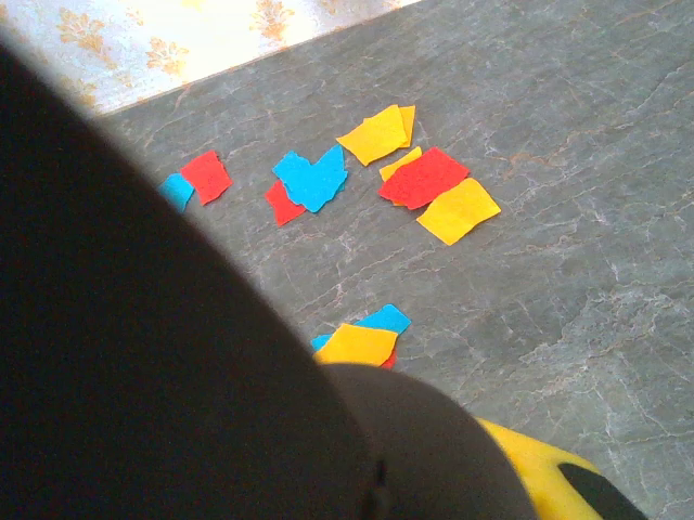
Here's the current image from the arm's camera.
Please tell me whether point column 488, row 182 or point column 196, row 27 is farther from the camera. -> point column 196, row 27
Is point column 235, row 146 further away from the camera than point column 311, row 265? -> Yes
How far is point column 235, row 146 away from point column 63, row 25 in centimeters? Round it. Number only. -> 26
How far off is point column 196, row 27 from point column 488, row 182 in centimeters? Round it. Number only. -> 39
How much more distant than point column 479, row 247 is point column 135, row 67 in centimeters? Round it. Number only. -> 22
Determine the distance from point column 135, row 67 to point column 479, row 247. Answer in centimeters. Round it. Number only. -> 49
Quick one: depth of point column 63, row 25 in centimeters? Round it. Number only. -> 49
